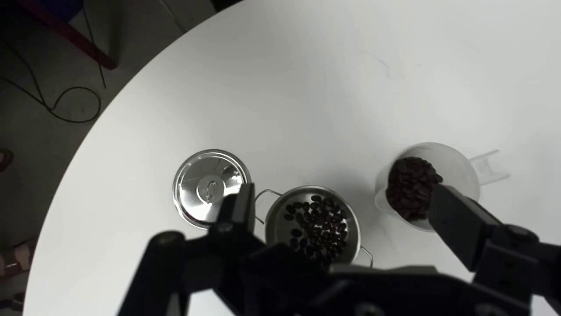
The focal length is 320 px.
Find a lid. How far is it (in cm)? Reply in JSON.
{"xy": [211, 176], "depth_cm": 40.8}
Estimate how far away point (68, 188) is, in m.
0.427
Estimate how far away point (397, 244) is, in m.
0.382
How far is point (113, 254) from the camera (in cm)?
41.1
